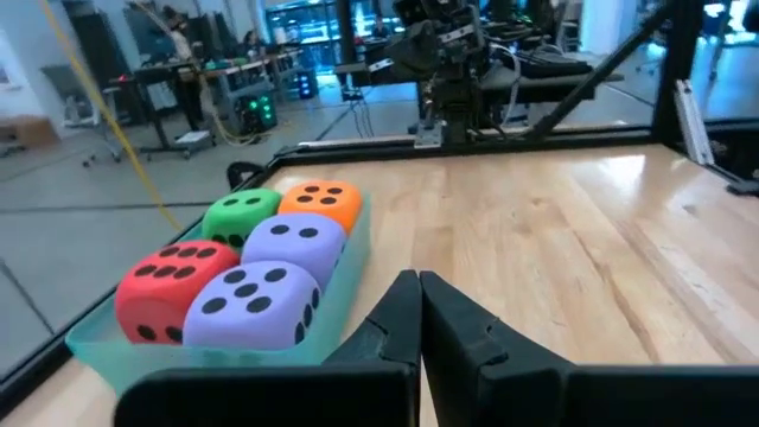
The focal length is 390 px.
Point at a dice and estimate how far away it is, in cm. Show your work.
Location: (252, 312)
Endpoints: (191, 305), (318, 305)
Apparent span = 318 - 191 = 127 px
Physical span ≈ 8.8 cm
Depth = focal length * physical span / apparent span = 390 * 8.8 / 127 = 27.0 cm
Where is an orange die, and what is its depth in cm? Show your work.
Location: (327, 197)
Endpoints: (290, 191), (359, 211)
Apparent span = sqrt((359 - 290)^2 + (211 - 191)^2) = 72 px
Physical span ≈ 8.0 cm
Depth = focal length * physical span / apparent span = 390 * 8.0 / 72 = 43.3 cm
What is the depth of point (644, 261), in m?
0.379
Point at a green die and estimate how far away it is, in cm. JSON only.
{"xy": [238, 211], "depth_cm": 39.6}
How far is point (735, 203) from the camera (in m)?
0.459
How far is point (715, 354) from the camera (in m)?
0.275
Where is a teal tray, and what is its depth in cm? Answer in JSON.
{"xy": [120, 359], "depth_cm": 27.2}
